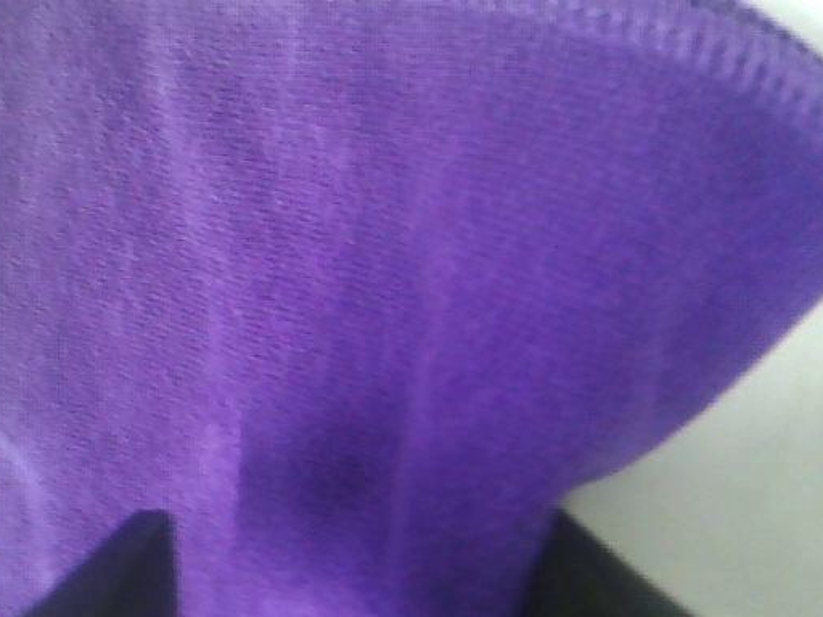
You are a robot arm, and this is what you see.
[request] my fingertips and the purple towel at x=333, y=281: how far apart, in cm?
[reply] 4.3 centimetres
